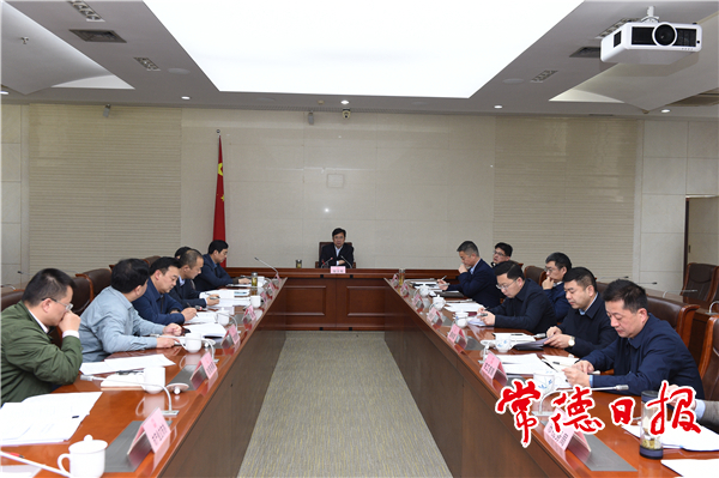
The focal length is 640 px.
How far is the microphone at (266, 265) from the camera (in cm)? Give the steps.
Edge pixels: (254, 256), (279, 277)
Real span across the view ≈ 40.6 cm
Apparent span = √((279 - 254)² + (277 - 256)²) = 33 px
Depth = focal length · real span / apparent span = 640 · 40.6 / 33 = 787.4 cm
